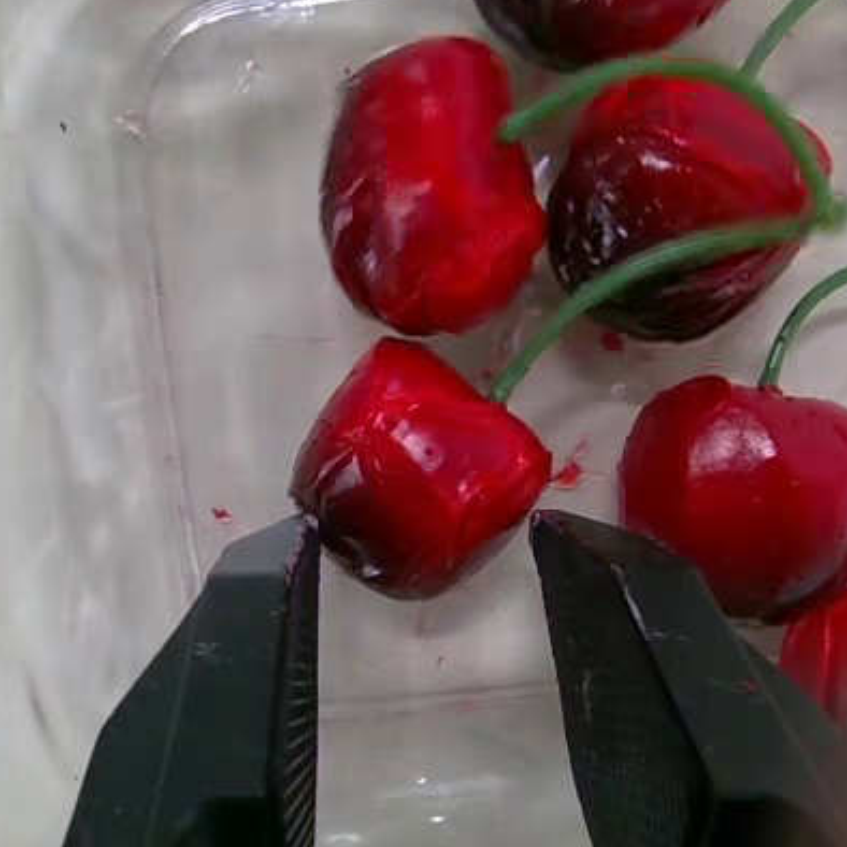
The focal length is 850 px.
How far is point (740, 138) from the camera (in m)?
0.09
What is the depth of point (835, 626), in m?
0.10
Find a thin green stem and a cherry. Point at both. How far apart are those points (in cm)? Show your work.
Thin green stem: at (805, 3), depth: about 10.0 cm
Cherry: at (431, 218), depth: about 8.7 cm
Gap in the image plane: about 5.5 cm
Depth gap = 10.0 - 8.7 = 1.3 cm
Distance = sqrt(gap in the image plane^2 + depth gap^2) = sqrt(5.5^2 + 1.3^2) = 5.7 cm
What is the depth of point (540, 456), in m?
0.09
